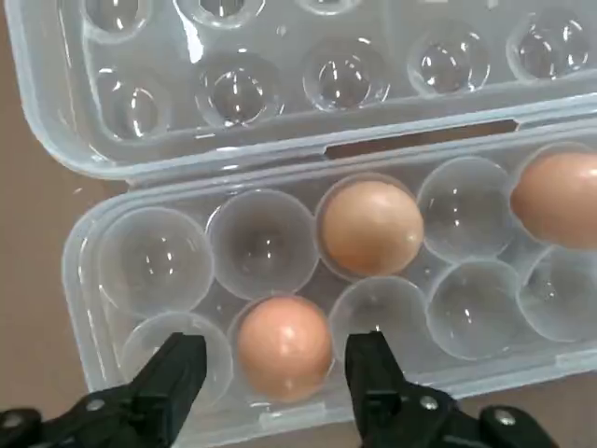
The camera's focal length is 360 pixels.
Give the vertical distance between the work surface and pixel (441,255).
0.022 metres
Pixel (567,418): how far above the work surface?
0.000 metres
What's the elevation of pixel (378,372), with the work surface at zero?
0.084 metres
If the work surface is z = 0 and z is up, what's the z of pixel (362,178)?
0.025 metres
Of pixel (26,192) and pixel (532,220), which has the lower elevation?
Pixel (26,192)
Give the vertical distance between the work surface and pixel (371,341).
0.065 metres
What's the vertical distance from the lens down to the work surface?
0.180 metres
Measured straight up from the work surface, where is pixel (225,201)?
0.021 metres
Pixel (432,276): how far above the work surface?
0.022 metres
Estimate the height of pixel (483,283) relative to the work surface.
0.019 metres
